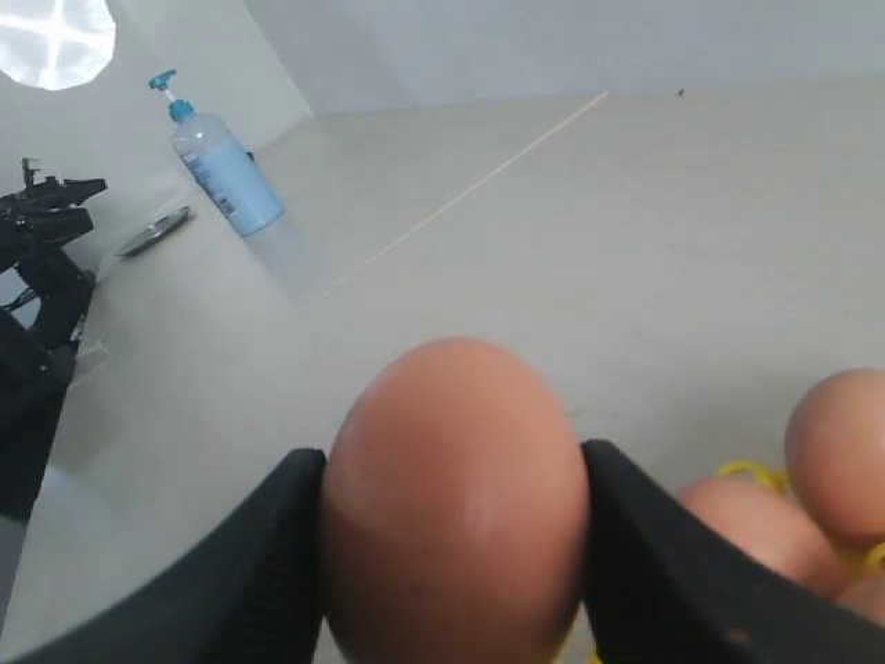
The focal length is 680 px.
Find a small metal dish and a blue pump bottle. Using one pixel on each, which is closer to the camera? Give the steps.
Small metal dish: pixel (154, 233), depth ≈ 157.6 cm
Blue pump bottle: pixel (221, 174), depth ≈ 105.2 cm
Comparison: 105.2 < 157.6
Closer to the camera: blue pump bottle
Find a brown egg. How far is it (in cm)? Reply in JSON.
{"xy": [454, 504], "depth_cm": 8.7}
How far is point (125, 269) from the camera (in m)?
1.413
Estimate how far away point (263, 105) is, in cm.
194.4
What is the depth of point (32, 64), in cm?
171.6
